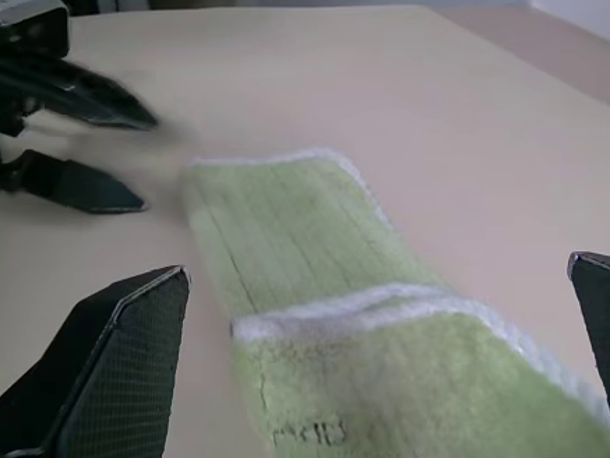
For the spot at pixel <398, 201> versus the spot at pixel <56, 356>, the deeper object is the spot at pixel <398, 201>.
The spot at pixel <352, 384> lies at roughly 8.7 in from the camera.
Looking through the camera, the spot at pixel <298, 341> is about 9.3 in away.
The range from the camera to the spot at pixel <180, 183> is 13.5 in.
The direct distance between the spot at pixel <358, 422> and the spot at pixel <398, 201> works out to 6.7 in.
